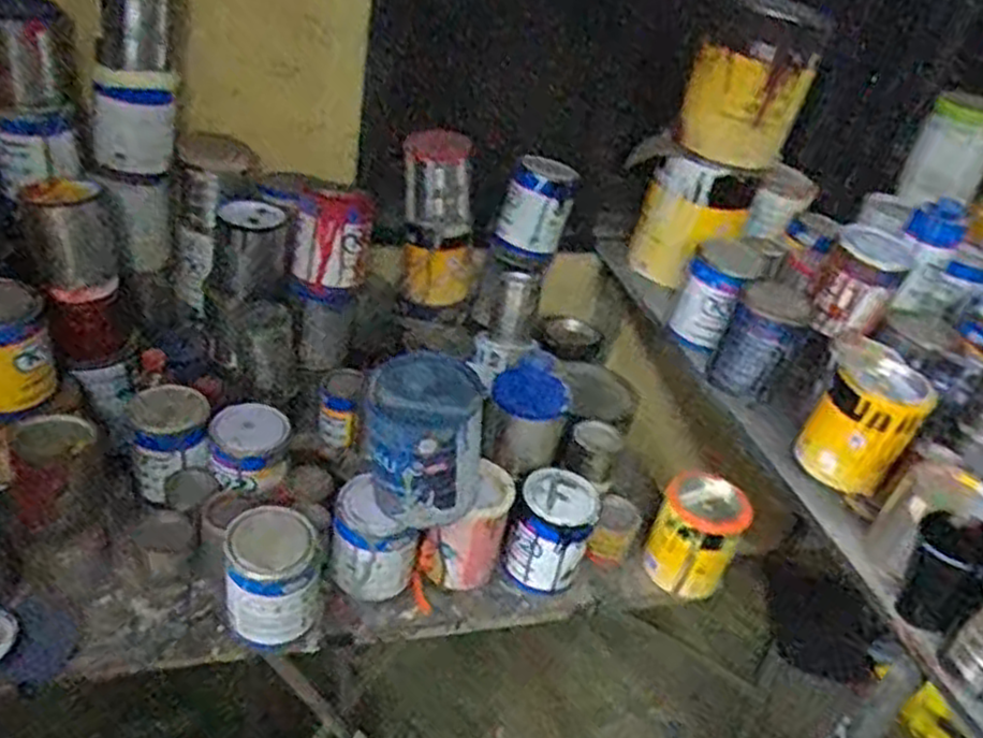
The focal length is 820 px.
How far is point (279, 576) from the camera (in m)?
0.891
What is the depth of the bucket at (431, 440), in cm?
92.3
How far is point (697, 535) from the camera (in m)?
1.053
